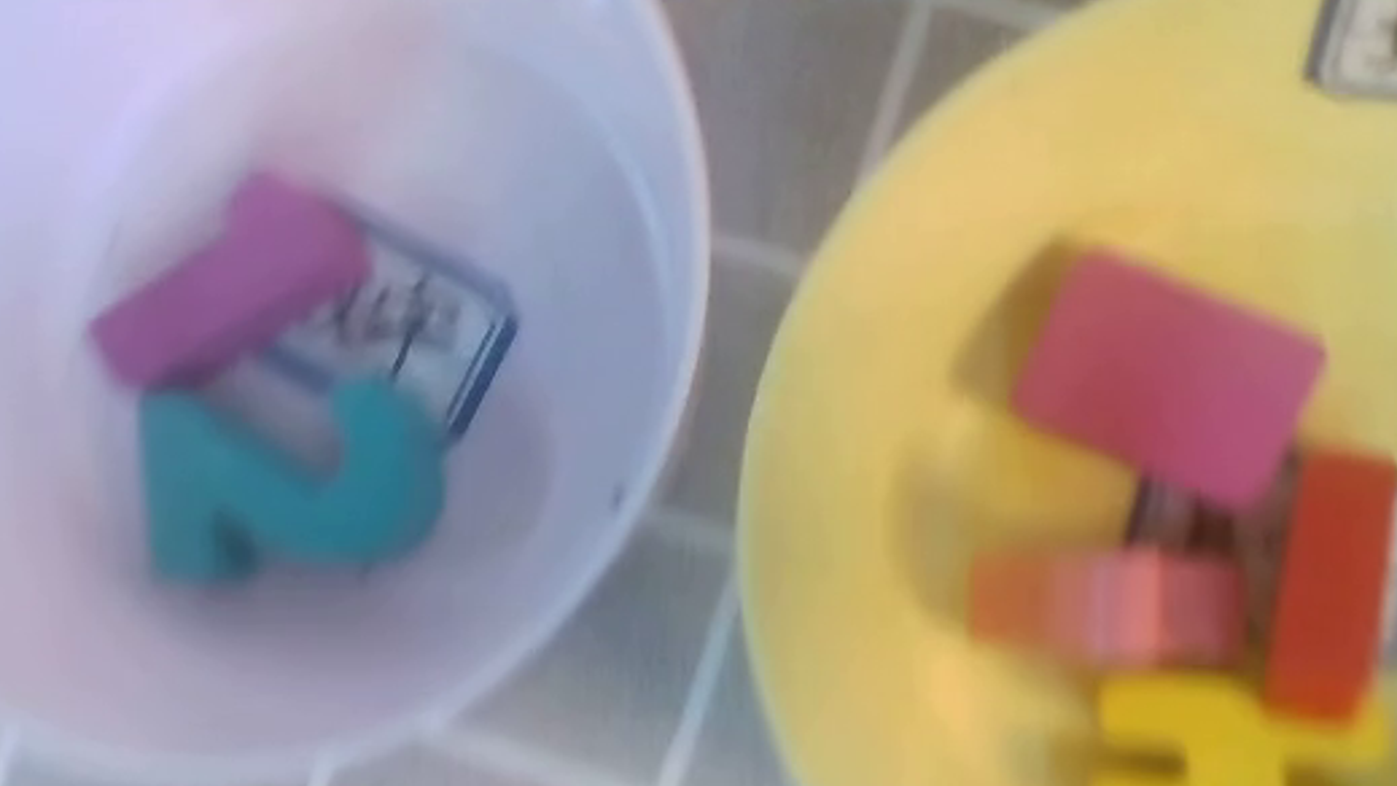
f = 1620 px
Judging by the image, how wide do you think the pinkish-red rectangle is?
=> 2.2 centimeters
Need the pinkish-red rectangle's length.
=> 3.2 centimeters
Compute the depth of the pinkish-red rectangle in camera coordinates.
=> 19.7 centimeters
